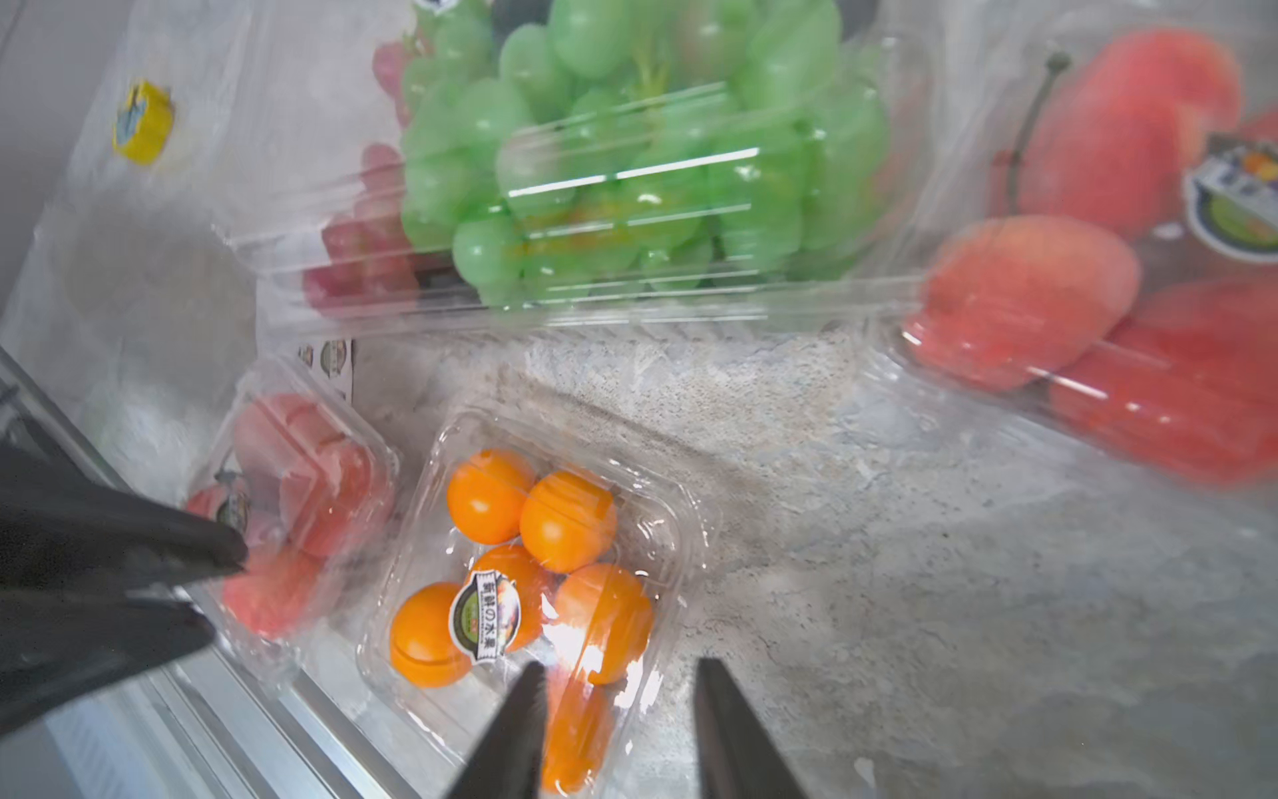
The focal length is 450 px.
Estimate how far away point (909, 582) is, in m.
0.129
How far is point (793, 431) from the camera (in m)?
0.147
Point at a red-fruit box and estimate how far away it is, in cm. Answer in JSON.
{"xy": [299, 473], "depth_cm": 17.7}
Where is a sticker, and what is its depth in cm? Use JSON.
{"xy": [486, 606], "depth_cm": 15.0}
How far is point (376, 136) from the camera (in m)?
0.255
